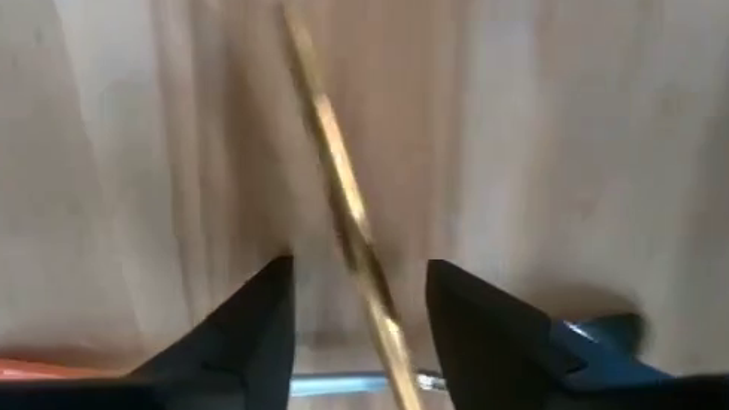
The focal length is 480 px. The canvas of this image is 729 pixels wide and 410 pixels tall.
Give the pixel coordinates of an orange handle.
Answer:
(30,370)

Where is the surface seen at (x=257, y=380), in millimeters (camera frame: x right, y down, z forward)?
(-14, 23, 63)

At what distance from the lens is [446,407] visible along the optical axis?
133mm

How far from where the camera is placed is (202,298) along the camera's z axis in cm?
10.5

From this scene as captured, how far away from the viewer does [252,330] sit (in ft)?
0.224

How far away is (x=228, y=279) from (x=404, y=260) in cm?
4.0

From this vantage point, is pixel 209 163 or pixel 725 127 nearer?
pixel 209 163

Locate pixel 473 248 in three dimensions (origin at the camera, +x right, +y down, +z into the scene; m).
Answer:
(0.025, 0.010, 0.114)

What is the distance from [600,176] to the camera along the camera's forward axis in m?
0.113

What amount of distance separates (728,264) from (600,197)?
0.152ft

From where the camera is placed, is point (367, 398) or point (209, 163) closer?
point (209, 163)

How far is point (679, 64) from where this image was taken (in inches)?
4.12

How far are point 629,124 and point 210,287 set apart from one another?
9.8cm

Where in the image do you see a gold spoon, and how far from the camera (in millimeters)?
(327, 134), 96 millimeters

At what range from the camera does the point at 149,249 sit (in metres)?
0.098

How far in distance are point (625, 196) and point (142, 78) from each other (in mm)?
108

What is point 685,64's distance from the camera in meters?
0.105

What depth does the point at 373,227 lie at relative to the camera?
0.349 ft
